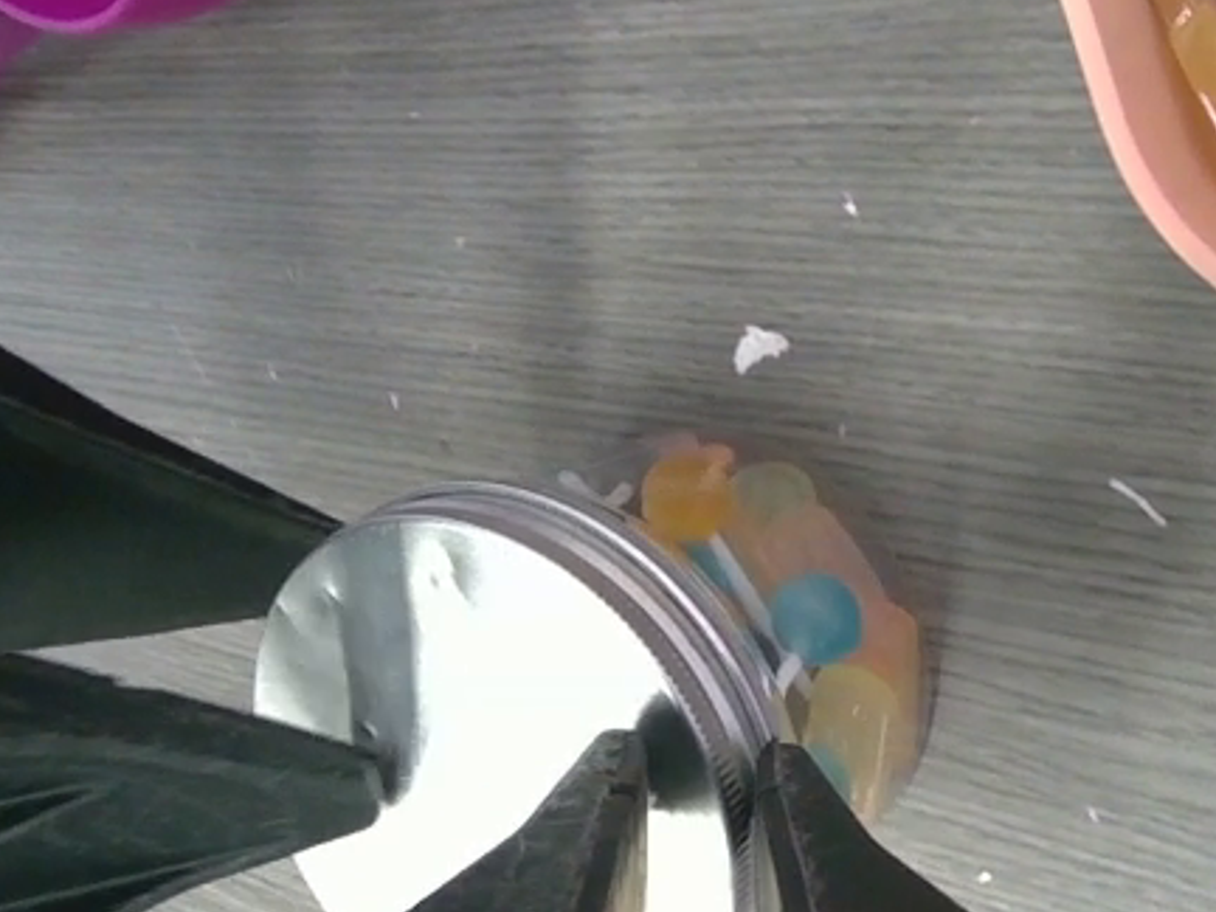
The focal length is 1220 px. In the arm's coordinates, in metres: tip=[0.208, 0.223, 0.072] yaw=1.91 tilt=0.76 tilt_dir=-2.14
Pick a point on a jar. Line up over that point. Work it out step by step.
Jar: pixel (643, 595)
Going straight down, the gripper lands at: (796, 703)
Gap right in the picture: about -0.010 m
Gap up in the picture: about 0.019 m
Picture right, in the arm's axes = (cos(yaw), sin(yaw)) = (cos(1.91), sin(1.91)) = (-0.333, 0.943)
Picture up, in the arm's axes = (-sin(yaw), cos(yaw)) = (-0.943, -0.333)
Move = gap right * picture right + gap up * picture up = -0.010 * (-0.333, 0.943) + 0.019 * (-0.943, -0.333) = (-0.015, -0.016) m
Target = tip + move = (0.208, 0.223) + (-0.015, -0.016) = (0.193, 0.207) m
Distance to move = sqrt((-0.015)^2 + (-0.016)^2) = 0.022 m
Lined up already (within 0.02 m)? 0.022 >= 0.02, so no
